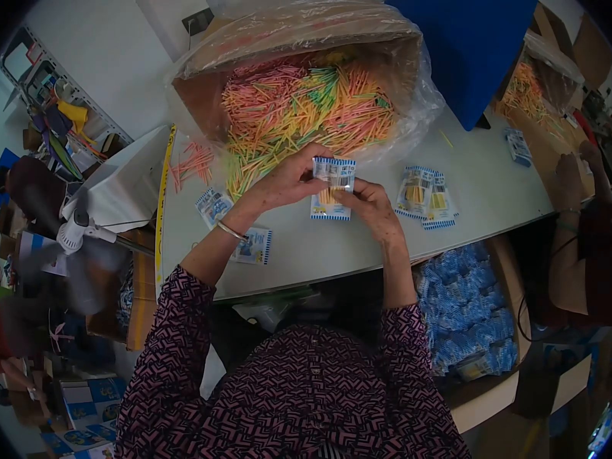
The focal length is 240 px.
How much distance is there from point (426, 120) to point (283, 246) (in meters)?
0.373

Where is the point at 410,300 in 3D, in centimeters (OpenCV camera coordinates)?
(15.9, 10.7, 32.2)

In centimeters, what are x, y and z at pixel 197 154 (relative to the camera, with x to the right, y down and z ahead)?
(-27.5, -19.3, 53.1)

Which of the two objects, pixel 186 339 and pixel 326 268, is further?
pixel 326 268

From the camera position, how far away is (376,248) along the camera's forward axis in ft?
1.378

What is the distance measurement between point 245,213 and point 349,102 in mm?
346

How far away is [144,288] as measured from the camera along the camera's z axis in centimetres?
75.7

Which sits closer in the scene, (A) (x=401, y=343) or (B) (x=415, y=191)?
(A) (x=401, y=343)

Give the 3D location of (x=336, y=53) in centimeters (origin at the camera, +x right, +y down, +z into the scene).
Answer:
(8.0, -47.9, 50.1)

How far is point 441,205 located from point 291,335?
0.376 m

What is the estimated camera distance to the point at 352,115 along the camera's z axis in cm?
45.6

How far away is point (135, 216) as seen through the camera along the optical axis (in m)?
0.666

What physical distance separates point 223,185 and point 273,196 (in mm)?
216

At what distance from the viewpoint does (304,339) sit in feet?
1.334

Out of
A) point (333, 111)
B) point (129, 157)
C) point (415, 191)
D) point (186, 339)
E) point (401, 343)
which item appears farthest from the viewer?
point (129, 157)

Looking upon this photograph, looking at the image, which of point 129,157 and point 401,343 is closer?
point 401,343

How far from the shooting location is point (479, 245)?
50.5 centimetres

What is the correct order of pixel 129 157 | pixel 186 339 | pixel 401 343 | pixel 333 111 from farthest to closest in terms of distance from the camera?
pixel 129 157
pixel 333 111
pixel 401 343
pixel 186 339

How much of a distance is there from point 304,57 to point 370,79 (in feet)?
0.746

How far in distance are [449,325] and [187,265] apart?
562mm

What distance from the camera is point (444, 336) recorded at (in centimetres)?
44.3

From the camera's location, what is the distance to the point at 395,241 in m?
0.325

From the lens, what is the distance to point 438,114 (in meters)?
0.365
